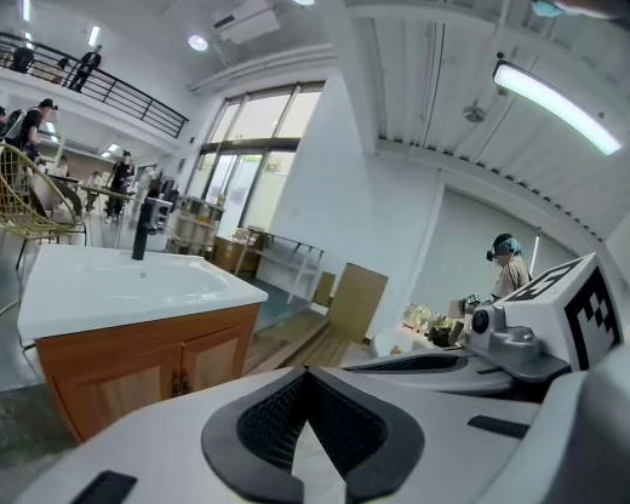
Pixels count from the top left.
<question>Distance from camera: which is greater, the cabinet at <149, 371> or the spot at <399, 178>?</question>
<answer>Looks like the spot at <399, 178>.</answer>
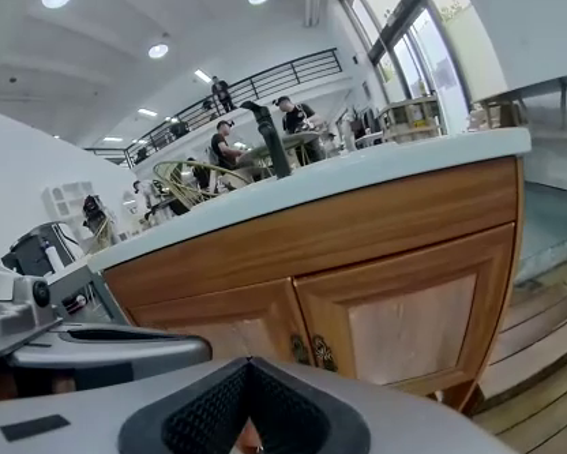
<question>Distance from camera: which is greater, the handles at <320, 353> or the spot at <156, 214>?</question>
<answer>Looks like the spot at <156, 214>.</answer>
